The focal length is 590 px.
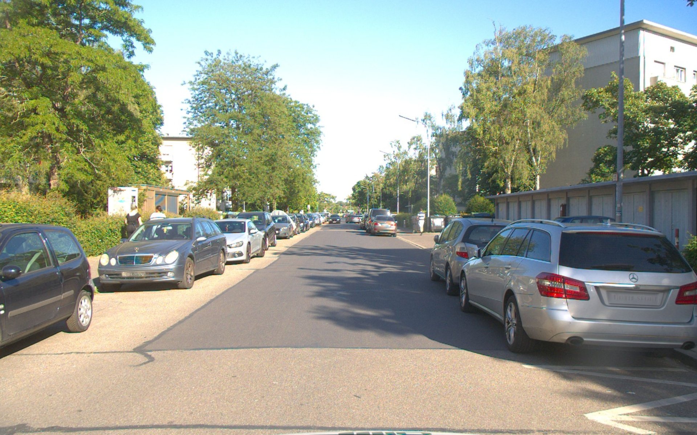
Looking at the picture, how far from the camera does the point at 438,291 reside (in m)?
12.1

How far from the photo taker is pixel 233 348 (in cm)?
680

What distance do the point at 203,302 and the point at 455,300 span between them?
15.2 feet

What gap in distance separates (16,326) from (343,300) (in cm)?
549

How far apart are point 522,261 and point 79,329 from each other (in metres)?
5.80

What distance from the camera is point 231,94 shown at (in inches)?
2491

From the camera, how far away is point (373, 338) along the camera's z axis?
739 centimetres

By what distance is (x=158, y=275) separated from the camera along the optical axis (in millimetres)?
11740

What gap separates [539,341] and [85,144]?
22.9m

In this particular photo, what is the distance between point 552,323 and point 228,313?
203 inches

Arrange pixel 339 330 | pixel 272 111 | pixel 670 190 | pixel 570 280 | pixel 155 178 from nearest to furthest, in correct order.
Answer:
pixel 570 280
pixel 339 330
pixel 670 190
pixel 155 178
pixel 272 111

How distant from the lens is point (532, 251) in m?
6.97

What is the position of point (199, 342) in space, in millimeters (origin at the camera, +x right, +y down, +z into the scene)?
(-1892, 1492, 7154)

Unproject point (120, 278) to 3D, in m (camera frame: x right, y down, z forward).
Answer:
(-4.67, 1.24, 11.74)

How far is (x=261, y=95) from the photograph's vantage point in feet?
204

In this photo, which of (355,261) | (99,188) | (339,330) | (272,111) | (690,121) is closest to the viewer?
(339,330)

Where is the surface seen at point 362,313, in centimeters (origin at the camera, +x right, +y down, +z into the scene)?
(14, 150, 928)

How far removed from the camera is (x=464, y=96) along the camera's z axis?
170 ft

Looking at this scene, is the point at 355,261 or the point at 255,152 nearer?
the point at 355,261

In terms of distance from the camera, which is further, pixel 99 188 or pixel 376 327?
pixel 99 188

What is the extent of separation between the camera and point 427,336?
24.7 feet

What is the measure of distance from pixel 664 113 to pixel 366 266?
87.8 ft

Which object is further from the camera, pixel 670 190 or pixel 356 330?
pixel 670 190
